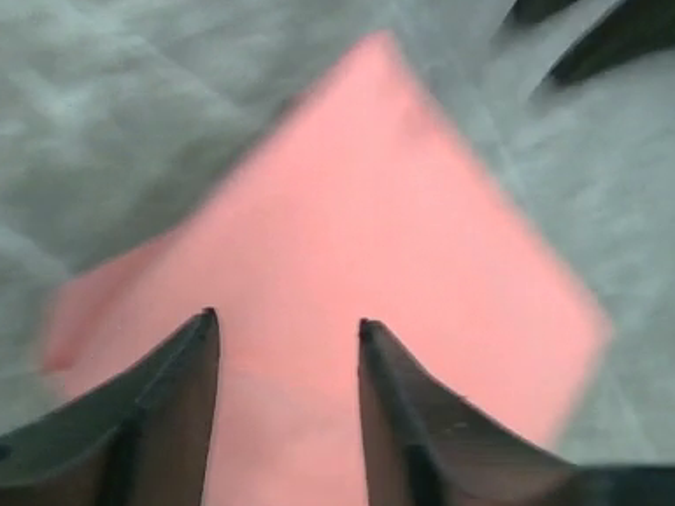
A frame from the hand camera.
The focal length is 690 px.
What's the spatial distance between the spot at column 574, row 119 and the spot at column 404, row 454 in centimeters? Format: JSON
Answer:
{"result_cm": 42.8}
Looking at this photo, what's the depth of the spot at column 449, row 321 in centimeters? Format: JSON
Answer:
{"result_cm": 37.7}
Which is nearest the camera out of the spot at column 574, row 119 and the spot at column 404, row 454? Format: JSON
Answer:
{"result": "spot at column 404, row 454"}
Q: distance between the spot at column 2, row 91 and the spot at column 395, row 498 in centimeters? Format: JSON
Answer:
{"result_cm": 26.1}
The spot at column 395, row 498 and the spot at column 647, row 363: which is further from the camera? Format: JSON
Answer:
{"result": "spot at column 647, row 363"}
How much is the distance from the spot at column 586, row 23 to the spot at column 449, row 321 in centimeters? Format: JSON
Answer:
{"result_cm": 25.7}
